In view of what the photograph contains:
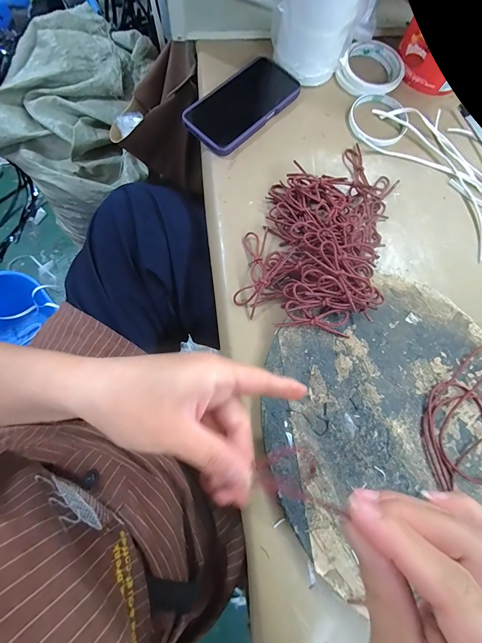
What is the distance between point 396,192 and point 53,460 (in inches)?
20.09

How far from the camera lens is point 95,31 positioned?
27.82 inches

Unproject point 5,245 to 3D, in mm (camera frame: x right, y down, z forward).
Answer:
(-805, -260, 999)

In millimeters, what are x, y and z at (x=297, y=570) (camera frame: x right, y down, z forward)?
(54, 240, 282)

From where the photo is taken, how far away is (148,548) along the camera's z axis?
28.5 centimetres

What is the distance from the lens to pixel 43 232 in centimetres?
103.6

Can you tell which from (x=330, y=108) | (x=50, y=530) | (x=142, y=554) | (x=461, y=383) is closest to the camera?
(x=50, y=530)

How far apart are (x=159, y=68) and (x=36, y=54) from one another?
34.8cm

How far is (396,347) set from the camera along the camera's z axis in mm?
324

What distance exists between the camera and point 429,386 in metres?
0.316

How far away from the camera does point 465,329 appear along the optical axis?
0.332 metres

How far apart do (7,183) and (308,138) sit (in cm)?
115.0

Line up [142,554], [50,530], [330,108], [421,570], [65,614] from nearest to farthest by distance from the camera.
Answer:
[421,570] → [65,614] → [50,530] → [142,554] → [330,108]

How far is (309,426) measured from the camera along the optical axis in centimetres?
29.9

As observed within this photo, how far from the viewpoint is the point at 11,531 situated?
7.41 inches

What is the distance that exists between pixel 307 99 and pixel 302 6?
9.2 centimetres

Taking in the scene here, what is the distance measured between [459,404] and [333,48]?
0.452m

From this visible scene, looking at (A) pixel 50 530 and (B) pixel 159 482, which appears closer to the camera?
(A) pixel 50 530

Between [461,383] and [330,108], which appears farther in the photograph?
[330,108]

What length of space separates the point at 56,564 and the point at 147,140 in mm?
652

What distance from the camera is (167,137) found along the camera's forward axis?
0.563 metres

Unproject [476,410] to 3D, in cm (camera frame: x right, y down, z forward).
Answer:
(25.2, 9.5, 31.3)
